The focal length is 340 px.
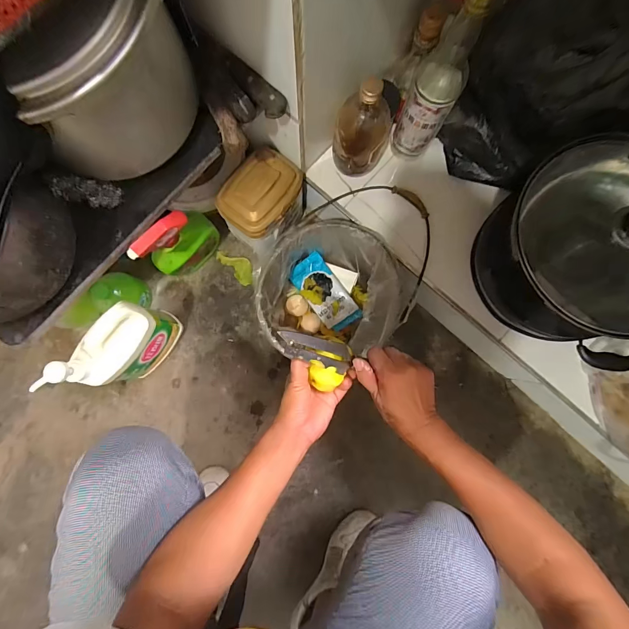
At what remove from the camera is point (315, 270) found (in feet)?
2.22

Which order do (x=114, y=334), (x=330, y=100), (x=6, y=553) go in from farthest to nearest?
(x=6, y=553) → (x=330, y=100) → (x=114, y=334)

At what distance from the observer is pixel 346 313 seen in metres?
0.67

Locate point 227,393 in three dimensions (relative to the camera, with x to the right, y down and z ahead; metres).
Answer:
(-0.181, 0.161, 0.700)

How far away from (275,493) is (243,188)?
452 millimetres

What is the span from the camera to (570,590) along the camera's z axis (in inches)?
11.79

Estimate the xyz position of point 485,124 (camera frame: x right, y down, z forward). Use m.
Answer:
(0.274, -0.307, 0.543)

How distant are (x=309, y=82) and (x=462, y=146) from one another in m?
0.28

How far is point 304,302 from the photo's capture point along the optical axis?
2.239 ft

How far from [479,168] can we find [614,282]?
0.27m

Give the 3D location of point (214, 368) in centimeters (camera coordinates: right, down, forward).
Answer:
(-20.9, 10.9, 70.1)

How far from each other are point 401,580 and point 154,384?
55.0cm

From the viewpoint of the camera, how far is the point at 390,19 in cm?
48.1

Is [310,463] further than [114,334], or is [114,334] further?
[310,463]

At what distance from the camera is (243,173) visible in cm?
55.9

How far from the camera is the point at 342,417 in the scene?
70.4 cm

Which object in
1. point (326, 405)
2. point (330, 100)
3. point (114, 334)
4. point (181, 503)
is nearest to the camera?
point (181, 503)

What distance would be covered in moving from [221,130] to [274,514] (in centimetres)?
67.6

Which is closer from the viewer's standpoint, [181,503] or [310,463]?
[181,503]

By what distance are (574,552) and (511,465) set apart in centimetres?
41.4

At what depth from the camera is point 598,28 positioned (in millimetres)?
384

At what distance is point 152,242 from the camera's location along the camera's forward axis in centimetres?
45.5

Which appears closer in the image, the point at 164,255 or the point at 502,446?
the point at 164,255
